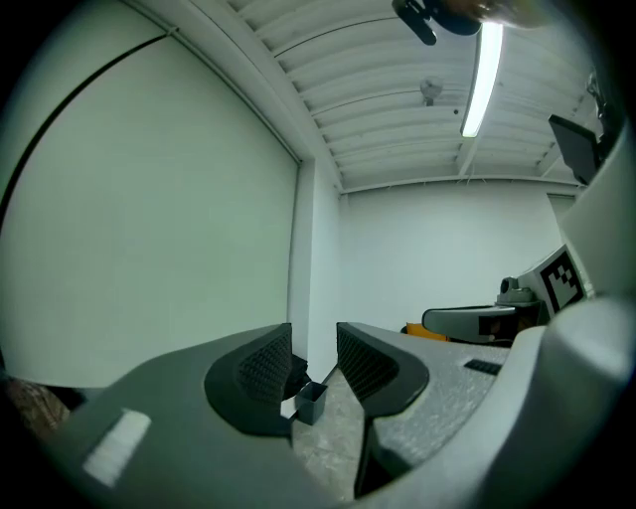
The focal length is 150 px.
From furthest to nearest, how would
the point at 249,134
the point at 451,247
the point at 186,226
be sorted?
1. the point at 451,247
2. the point at 249,134
3. the point at 186,226

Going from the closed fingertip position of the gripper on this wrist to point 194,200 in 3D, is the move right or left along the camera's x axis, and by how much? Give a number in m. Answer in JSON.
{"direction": "left", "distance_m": 0.632}

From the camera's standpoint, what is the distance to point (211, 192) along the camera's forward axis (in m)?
0.71

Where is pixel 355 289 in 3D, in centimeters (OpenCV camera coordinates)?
(57.1, 56.4, 213.3)

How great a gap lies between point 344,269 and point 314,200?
1198mm

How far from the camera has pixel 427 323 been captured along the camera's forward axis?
141 millimetres

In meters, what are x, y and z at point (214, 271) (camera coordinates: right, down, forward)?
(-0.553, 0.111, 0.719)

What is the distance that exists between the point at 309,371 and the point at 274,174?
180.8cm

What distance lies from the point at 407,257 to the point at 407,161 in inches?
58.98

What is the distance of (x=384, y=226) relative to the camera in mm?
2185

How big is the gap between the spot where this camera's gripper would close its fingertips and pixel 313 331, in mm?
1348

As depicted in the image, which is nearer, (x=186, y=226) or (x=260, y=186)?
(x=186, y=226)

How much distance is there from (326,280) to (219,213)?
1218 millimetres

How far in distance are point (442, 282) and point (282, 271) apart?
2.09 meters

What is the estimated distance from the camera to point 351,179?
2433 millimetres

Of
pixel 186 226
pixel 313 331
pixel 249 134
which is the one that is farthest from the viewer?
pixel 313 331

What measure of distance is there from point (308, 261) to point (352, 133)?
5.506 ft

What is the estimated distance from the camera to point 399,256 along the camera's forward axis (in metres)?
2.00

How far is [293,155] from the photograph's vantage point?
1532mm

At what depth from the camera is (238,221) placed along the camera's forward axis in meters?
0.88

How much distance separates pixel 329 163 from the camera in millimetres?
1870

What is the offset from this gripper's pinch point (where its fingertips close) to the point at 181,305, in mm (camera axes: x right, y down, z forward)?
(-637, 199, 427)

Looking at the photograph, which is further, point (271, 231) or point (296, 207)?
point (296, 207)

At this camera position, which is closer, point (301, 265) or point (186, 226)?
point (186, 226)

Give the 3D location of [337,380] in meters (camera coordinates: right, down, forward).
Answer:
(0.266, 1.639, 1.557)

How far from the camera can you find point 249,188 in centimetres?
97.4

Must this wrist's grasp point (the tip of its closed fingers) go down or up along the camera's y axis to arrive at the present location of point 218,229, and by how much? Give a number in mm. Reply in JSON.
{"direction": "up", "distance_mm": 180}
